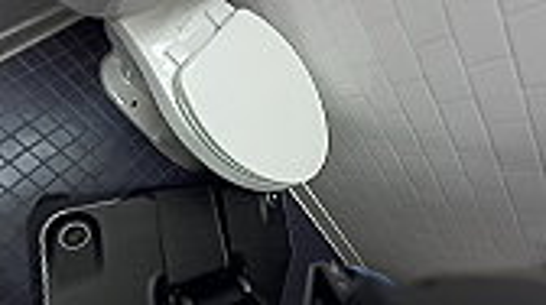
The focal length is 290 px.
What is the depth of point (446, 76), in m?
0.626
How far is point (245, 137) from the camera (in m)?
0.653
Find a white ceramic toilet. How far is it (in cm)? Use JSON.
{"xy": [206, 82], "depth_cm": 59.8}
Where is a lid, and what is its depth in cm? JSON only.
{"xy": [245, 85], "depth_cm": 66.1}
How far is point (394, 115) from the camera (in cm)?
77.1
